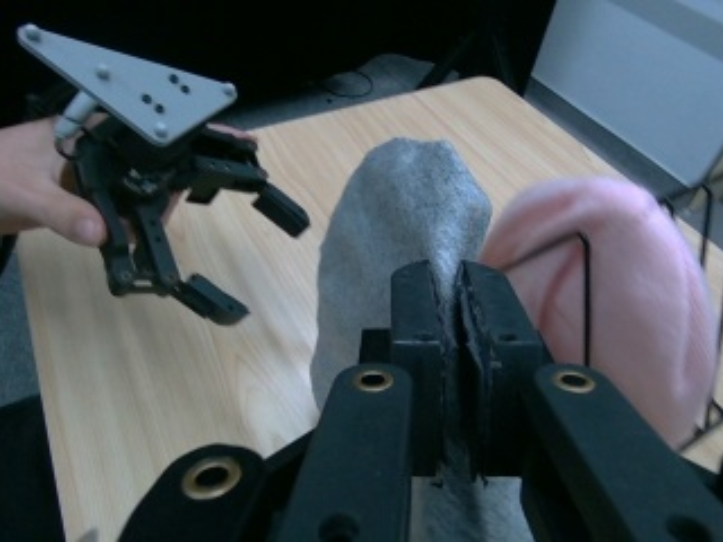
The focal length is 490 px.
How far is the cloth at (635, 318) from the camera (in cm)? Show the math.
Real span ≈ 13.7 cm
Edge pixels: (536, 185), (702, 408)
Apparent span = √((702 - 536)² + (408 - 185)²) = 278 px
Distance = focal length · real span / apparent span = 490 · 13.7 / 278 = 24.1 cm
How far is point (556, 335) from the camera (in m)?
0.270
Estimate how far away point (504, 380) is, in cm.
7.7
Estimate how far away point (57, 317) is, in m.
0.381
